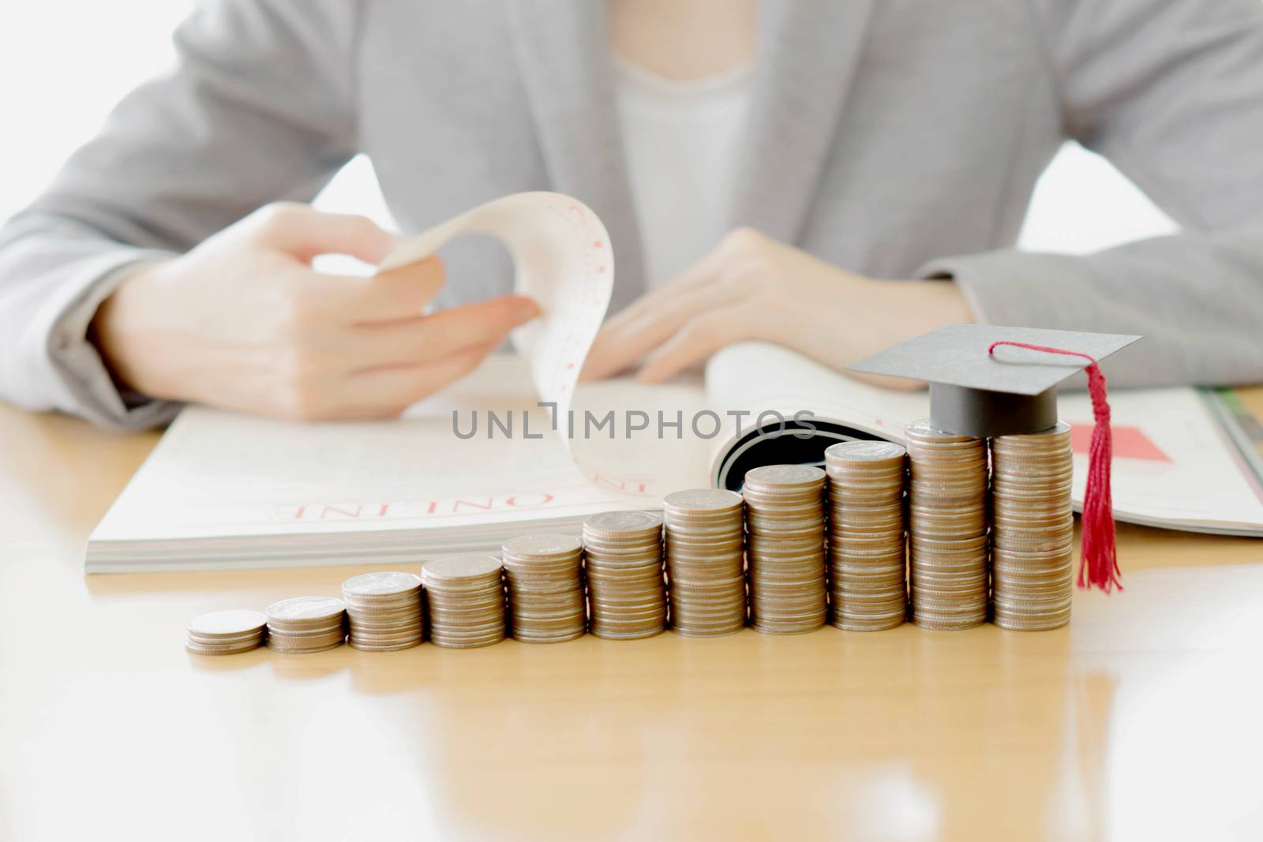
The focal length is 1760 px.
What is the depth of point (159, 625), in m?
0.550
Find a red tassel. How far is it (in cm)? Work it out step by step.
Pixel: (1098, 485)
Endpoints: (1075, 351), (1108, 591)
Size in the image = √((1108 − 1075)² + (591 − 351)²) = 242 px
True size ≈ 7.3 cm
Depth = focal length × true size / size in the image = 1760 × 7.3 / 242 = 53.1 cm
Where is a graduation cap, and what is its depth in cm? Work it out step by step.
Pixel: (1017, 400)
Endpoints: (941, 327), (1121, 585)
Size in the image = √((1121 − 941)² + (585 − 327)²) = 315 px
True size ≈ 9.2 cm
Depth = focal length × true size / size in the image = 1760 × 9.2 / 315 = 51.4 cm
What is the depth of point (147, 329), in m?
0.735
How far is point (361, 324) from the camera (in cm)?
70.9
